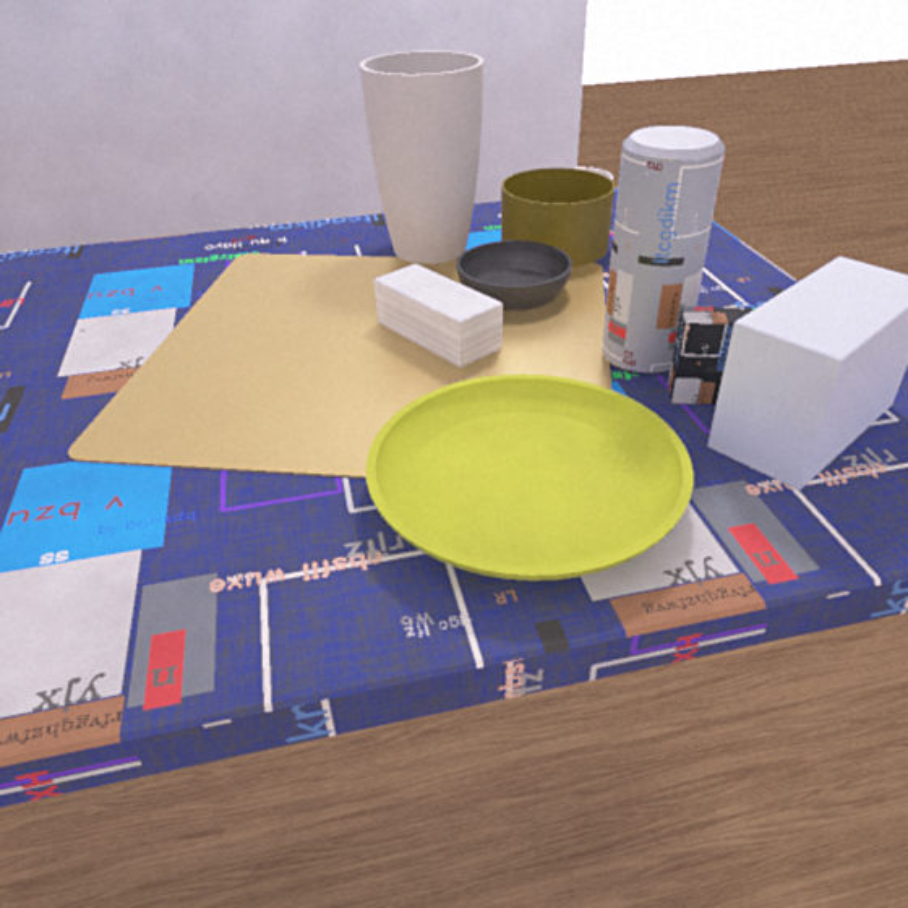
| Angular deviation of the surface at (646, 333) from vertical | 0 degrees |
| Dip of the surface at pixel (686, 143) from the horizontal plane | 2 degrees |
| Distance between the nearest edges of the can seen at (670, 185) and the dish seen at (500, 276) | 0.06 m |
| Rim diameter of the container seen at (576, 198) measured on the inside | 0.09 m |
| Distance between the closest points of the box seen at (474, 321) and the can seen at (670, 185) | 0.06 m |
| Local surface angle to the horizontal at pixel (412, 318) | 90 degrees |
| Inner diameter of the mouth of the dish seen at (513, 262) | 0.08 m |
